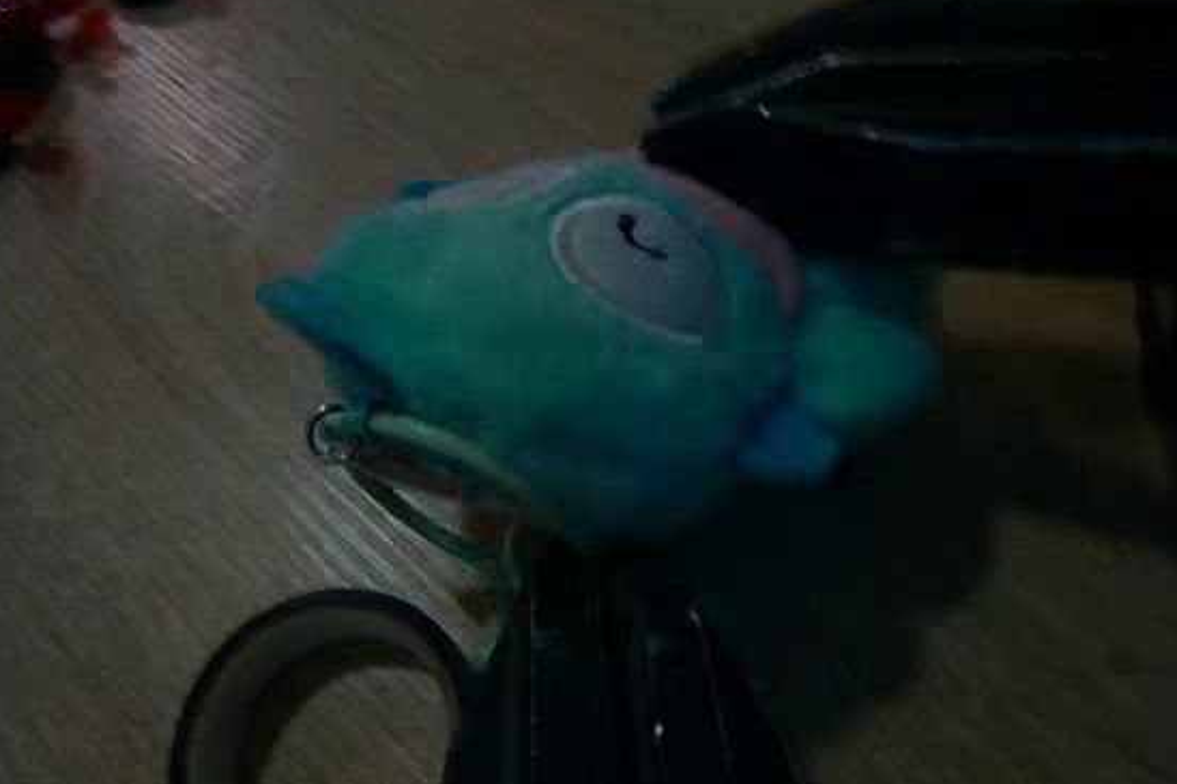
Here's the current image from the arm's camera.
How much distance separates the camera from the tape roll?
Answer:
0.131 m
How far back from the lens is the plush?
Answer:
0.096 m
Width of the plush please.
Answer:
0.068 m
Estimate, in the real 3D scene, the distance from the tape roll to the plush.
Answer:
0.076 m
